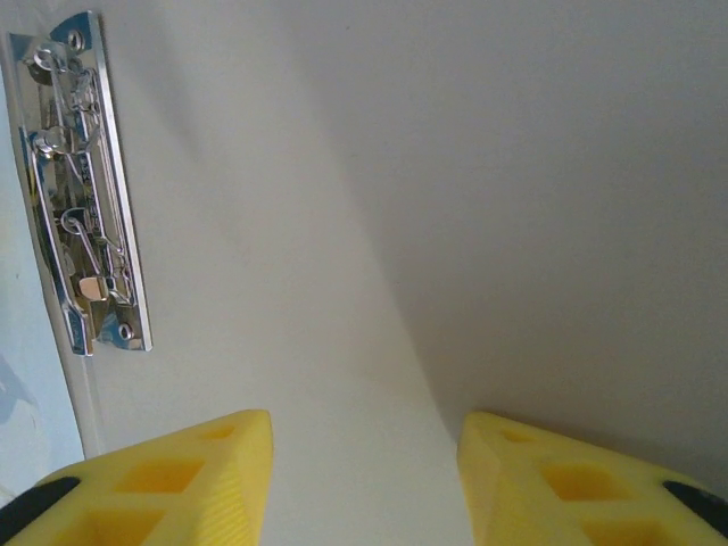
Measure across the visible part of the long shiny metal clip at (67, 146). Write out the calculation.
True span ≈ 10.0 cm
Opposite edges: (49, 33), (99, 342)
Span in the image = √((99 - 49)² + (342 - 33)²) = 313 px
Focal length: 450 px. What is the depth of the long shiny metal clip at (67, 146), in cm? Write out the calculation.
Depth = focal length · true span / span in the image = 450 · 10.0 / 313 = 14.4 cm
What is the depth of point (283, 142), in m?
0.102
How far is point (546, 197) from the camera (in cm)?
7.6
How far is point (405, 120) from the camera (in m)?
0.086
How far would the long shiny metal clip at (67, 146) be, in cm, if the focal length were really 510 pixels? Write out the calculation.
Depth = focal length · true span / span in the image = 510 · 10.0 / 313 = 16.3 cm
